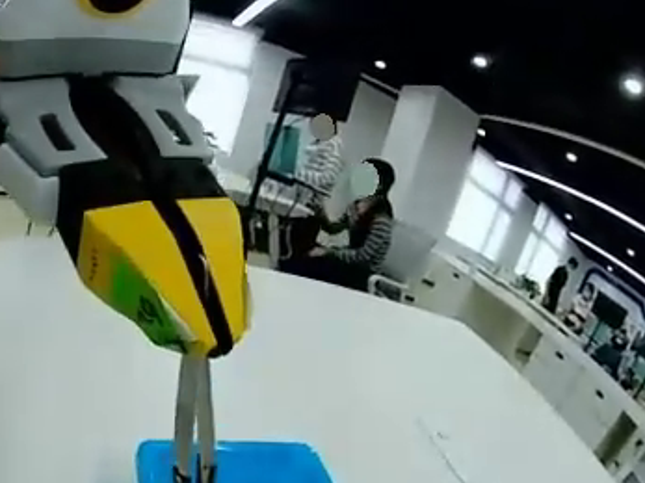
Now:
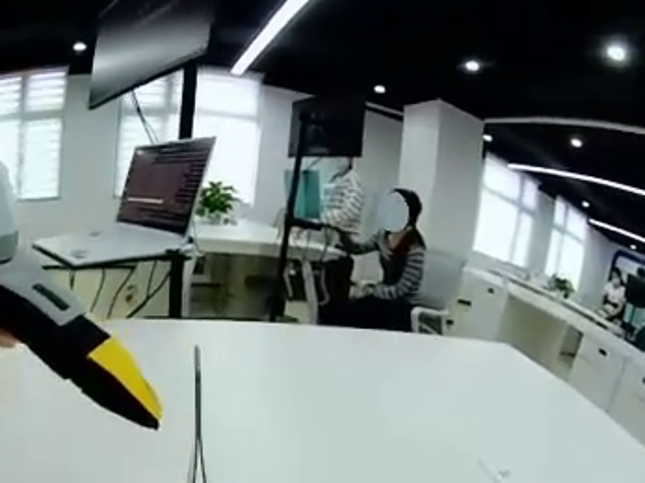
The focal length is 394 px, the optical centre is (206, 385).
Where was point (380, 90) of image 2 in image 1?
[380, 65]
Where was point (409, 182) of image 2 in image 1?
[389, 156]
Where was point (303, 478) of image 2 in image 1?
[237, 405]
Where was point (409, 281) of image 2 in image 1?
[371, 248]
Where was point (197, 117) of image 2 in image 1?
[189, 62]
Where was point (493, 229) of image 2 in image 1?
[469, 219]
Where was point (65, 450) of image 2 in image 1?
[4, 354]
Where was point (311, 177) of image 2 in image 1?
[291, 133]
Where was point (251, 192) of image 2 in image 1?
[231, 141]
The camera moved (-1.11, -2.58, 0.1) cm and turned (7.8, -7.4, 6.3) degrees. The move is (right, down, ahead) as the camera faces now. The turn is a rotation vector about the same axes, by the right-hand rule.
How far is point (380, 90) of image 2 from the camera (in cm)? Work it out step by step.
Same point in image 1: (380, 65)
Lens distortion: too large to triangulate
Depth ≈ 312.1 cm
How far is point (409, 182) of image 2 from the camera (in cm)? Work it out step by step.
Same point in image 1: (389, 156)
Lens distortion: too large to triangulate
Depth ≈ 348.0 cm
